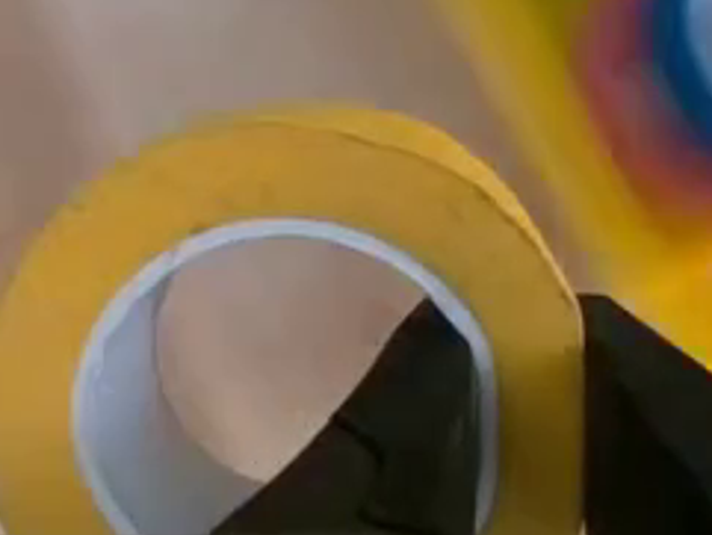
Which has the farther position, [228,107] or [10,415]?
[228,107]

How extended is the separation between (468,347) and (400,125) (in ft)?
0.089

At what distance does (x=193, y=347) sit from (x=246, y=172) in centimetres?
12.8

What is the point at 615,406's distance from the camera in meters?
0.082

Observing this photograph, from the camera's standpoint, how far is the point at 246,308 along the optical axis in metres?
0.213

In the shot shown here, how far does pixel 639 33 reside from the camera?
0.162m

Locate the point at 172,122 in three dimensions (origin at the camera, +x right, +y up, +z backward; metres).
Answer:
(-0.040, 0.033, -0.215)

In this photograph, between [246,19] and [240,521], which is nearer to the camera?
[240,521]

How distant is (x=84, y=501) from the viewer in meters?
0.100

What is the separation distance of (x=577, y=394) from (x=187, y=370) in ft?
0.442

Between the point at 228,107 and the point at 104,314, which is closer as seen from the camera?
the point at 104,314

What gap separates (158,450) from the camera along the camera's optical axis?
0.112 meters

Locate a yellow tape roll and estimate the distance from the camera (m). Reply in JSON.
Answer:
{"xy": [252, 323], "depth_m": 0.213}

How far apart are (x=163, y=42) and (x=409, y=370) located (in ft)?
0.495

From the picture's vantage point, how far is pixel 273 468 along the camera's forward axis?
0.212 meters

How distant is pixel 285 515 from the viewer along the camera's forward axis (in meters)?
0.064

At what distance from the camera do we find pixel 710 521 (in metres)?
0.063

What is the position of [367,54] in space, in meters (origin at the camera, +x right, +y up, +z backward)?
(0.003, 0.047, -0.211)
